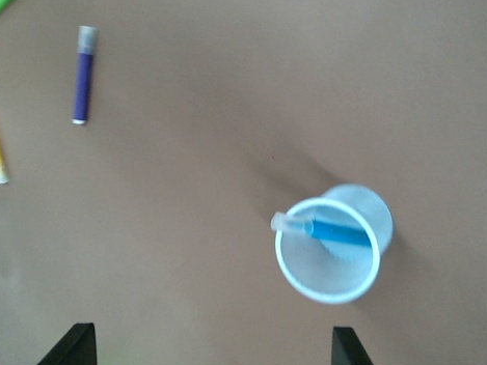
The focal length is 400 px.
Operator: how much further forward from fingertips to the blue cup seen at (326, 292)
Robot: around 18.1 cm
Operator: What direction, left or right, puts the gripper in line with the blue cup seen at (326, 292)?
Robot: right
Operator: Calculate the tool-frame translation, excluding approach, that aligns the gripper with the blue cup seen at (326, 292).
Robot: 8.4 cm to the right and 5.2 cm down
